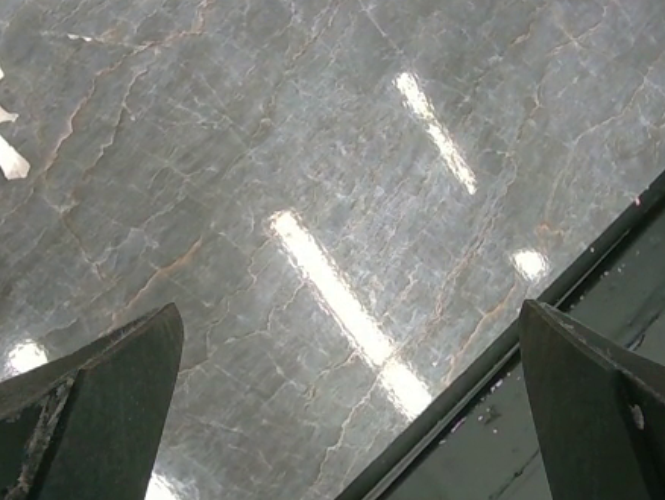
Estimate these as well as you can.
Please tell me the depth of point (307, 303) as seen from the camera.
=> 385 millimetres
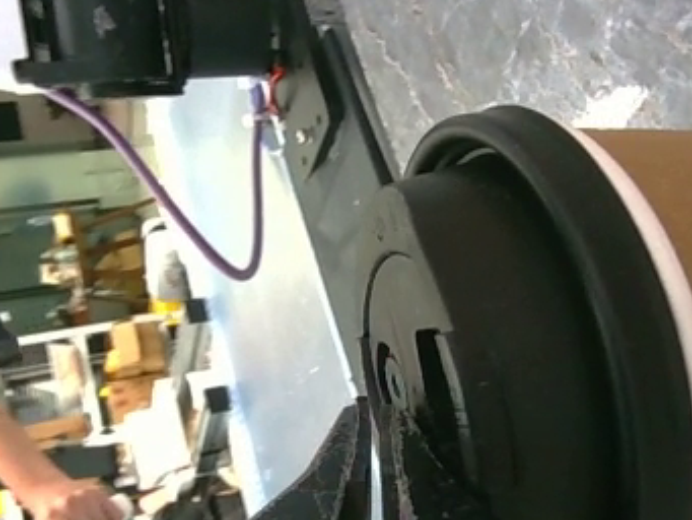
Please tell me the depth of point (118, 265) as seen from the camera.
=> 3993 millimetres
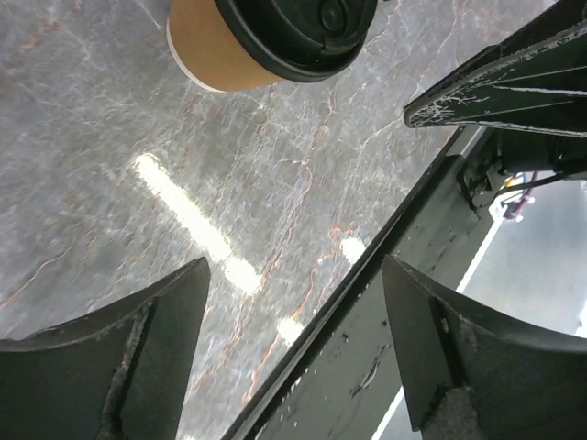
Please tell me the depth of point (399, 107) as seen from the camera.
=> 342 millimetres
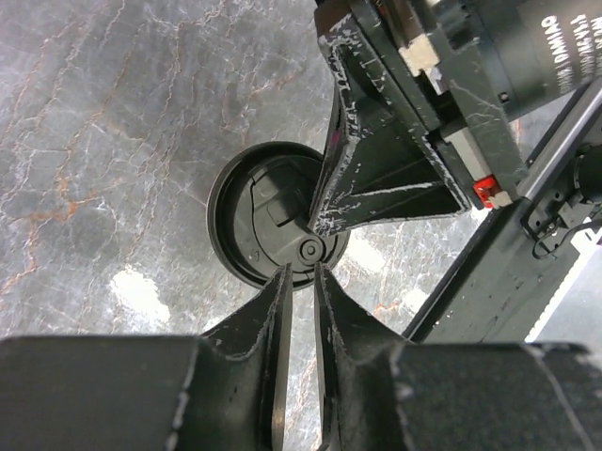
Please tell me the depth of point (251, 324) as seen from the camera.
=> 86 millimetres
